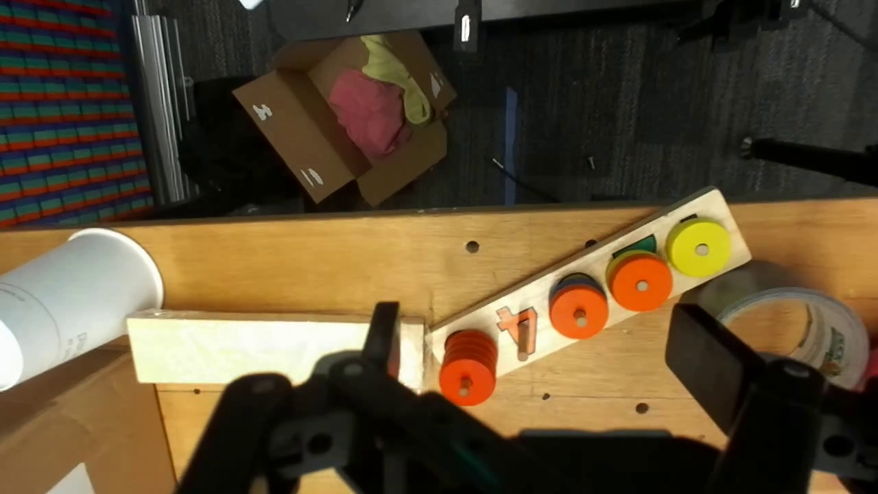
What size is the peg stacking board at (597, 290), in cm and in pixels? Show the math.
Physical span ~ 20.4 cm
Edges: (440, 372), (734, 220)
Apparent span = sqrt((734 - 440)**2 + (372 - 220)**2) = 331 px
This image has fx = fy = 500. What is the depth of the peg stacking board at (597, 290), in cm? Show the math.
Depth = focal length * physical span / apparent span = 500 * 20.4 / 331 = 30.8 cm
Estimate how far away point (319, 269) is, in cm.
37.1
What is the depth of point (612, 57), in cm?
111.9
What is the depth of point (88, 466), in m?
0.356
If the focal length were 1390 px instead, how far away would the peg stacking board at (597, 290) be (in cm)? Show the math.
Depth = focal length * physical span / apparent span = 1390 * 20.4 / 331 = 85.7 cm
